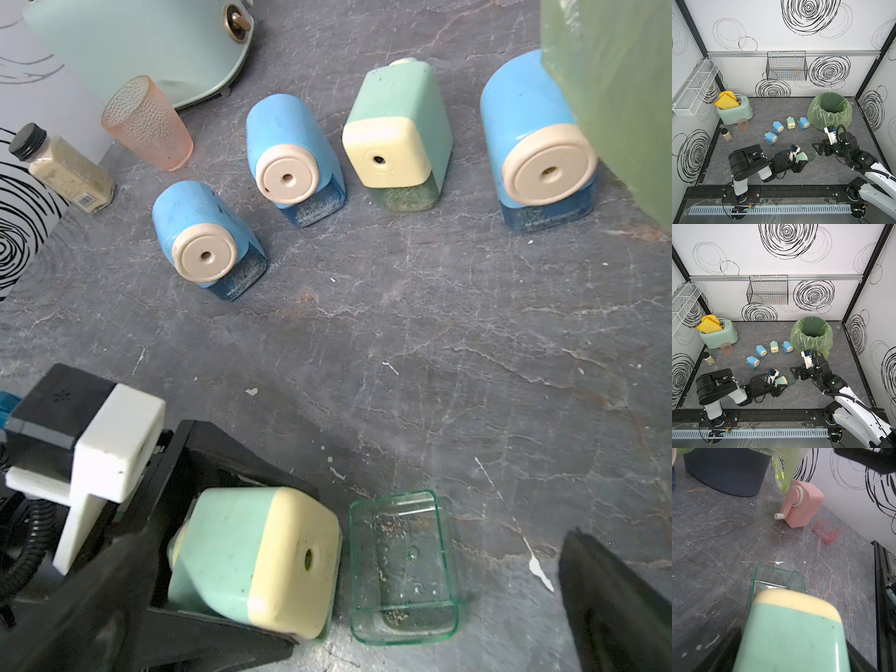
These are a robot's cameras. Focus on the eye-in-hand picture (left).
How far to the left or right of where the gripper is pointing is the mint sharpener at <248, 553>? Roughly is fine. 5cm to the left
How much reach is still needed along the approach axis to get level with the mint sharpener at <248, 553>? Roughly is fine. about 6cm
